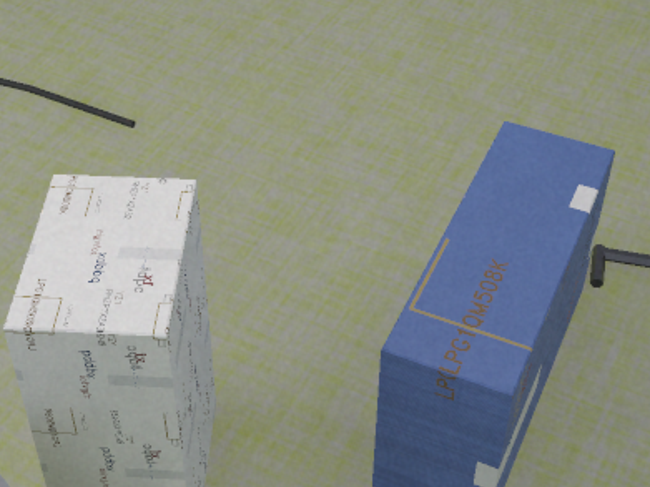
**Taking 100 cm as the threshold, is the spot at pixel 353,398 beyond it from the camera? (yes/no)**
no

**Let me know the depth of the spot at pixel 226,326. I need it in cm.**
65.6 cm

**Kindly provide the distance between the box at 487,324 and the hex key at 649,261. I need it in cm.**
20.8 cm

